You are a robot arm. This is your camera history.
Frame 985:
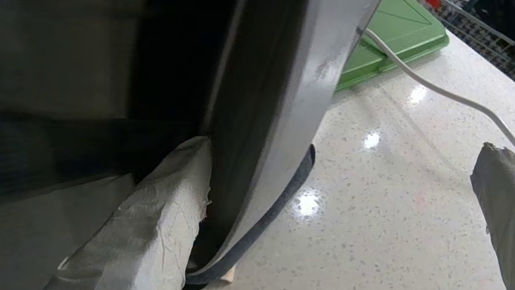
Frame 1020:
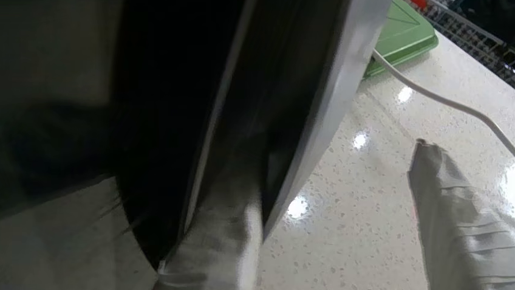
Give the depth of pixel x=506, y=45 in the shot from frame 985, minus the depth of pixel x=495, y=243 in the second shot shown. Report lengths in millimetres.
899
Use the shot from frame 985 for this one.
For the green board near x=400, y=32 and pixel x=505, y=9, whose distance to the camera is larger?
pixel x=505, y=9
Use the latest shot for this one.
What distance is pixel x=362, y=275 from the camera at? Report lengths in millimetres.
284
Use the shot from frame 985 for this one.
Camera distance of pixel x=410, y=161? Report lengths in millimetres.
395
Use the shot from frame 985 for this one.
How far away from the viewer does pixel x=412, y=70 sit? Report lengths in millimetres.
463
